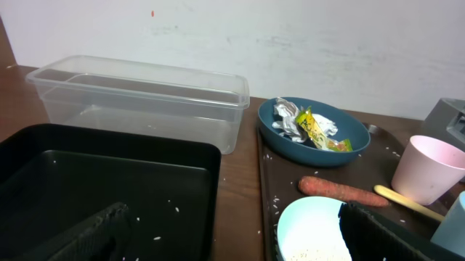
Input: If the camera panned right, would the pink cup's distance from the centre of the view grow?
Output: no
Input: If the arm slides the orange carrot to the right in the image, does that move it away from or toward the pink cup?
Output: toward
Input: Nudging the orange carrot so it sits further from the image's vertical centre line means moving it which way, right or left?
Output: right
